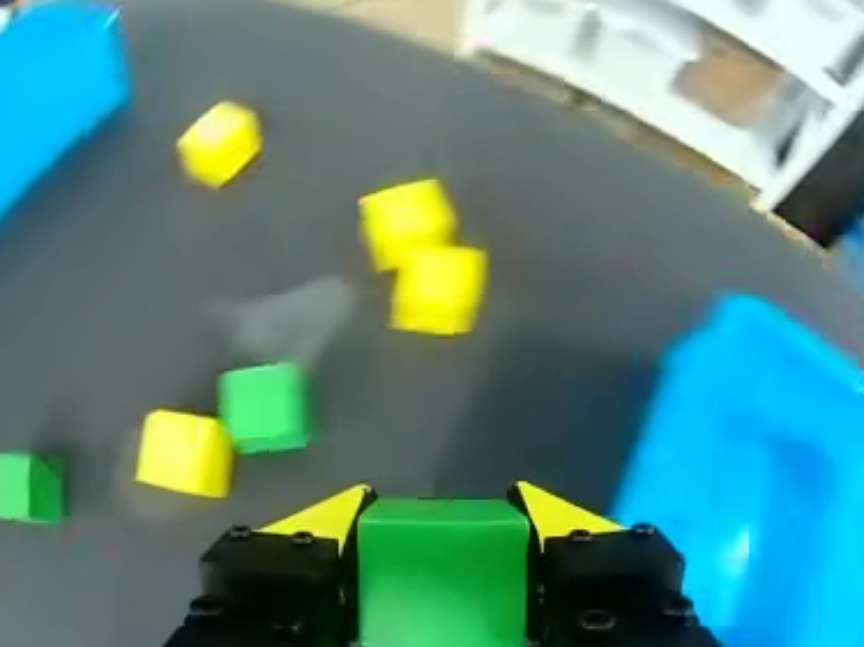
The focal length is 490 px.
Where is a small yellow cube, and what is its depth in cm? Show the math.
Position in the image: (406, 217)
Opposite edges: (364, 237), (453, 207)
Apparent size = sqrt((453 - 364)^2 + (237 - 207)^2) = 94 px
Real size ≈ 4.8 cm
Depth = focal length * real size / apparent size = 490 * 4.8 / 94 = 25.0 cm
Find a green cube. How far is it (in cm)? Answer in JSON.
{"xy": [441, 562], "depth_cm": 8.5}
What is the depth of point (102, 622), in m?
0.148
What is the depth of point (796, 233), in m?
1.356
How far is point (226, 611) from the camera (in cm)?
6.3
